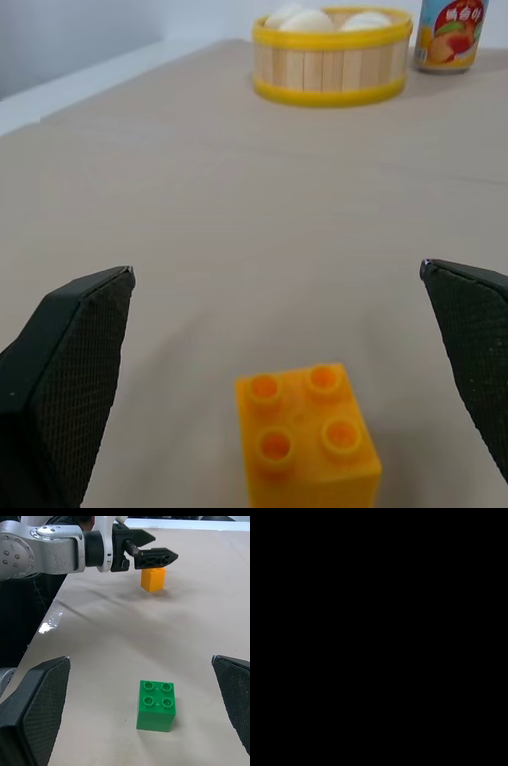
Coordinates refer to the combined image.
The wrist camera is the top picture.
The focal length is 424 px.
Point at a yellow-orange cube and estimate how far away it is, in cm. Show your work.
Location: (307, 434)
Edge pixels: (241, 449), (369, 433)
Size in pixels = √((369 − 241)² + (449 − 433)²) = 129 px
Real size ≈ 3.3 cm
Depth = focal length × real size / size in pixels = 424 × 3.3 / 129 = 10.8 cm
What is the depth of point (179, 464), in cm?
11.9
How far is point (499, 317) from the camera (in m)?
0.07
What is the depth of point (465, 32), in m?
0.43
